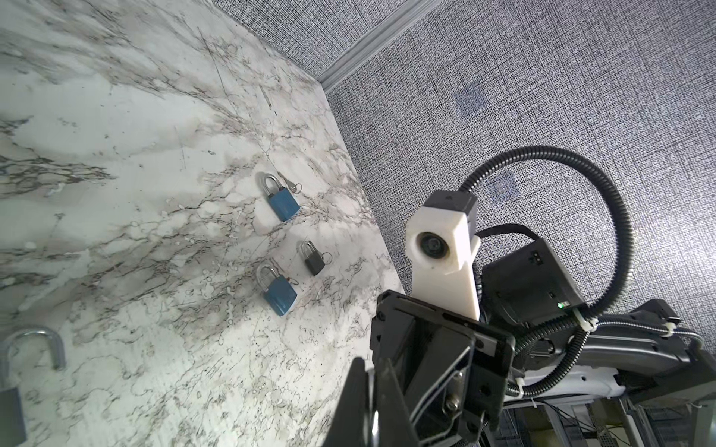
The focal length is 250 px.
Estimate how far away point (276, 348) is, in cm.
29.7
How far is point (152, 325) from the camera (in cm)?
20.6
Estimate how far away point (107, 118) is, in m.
0.233
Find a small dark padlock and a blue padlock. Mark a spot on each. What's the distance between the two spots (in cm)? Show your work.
Small dark padlock: pixel (314, 259), depth ~ 40.5 cm
Blue padlock: pixel (282, 200), depth ~ 37.7 cm
Gap across the image ~ 9.6 cm
Depth gap = 40.5 - 37.7 = 2.8 cm
Total distance = sqrt(gap across the image**2 + depth gap**2) = sqrt(9.6**2 + 2.8**2) = 10.0 cm
